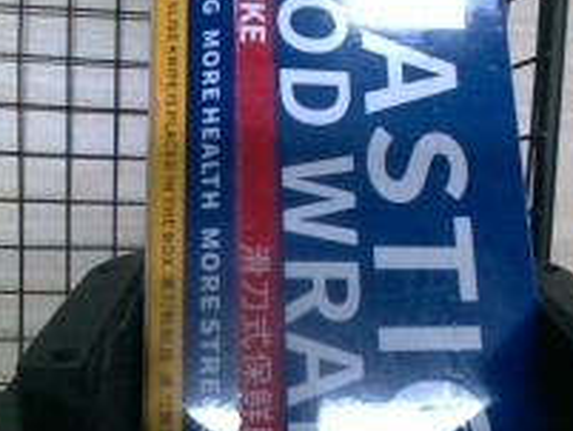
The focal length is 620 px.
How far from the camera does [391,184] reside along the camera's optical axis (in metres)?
0.07

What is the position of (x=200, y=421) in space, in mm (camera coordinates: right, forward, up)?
(-9, 63, -21)

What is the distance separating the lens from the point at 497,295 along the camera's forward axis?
0.07 meters

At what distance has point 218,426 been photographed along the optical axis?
63 mm

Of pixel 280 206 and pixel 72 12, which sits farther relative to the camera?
pixel 72 12

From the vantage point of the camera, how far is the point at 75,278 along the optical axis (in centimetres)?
17.2

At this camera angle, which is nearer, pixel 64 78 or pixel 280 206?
pixel 280 206

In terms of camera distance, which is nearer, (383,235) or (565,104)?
(383,235)

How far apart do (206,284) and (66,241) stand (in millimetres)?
118

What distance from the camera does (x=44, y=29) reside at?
16.9cm

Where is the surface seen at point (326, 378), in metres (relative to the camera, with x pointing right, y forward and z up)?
(0.004, 0.065, -0.017)

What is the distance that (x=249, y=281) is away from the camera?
0.219 feet

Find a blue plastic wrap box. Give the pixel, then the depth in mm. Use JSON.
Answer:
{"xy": [372, 201], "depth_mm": 71}

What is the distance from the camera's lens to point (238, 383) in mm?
64

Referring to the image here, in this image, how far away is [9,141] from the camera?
0.552 ft

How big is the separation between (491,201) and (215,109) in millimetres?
34

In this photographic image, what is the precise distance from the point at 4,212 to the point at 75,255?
2.3 cm

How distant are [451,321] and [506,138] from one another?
23mm
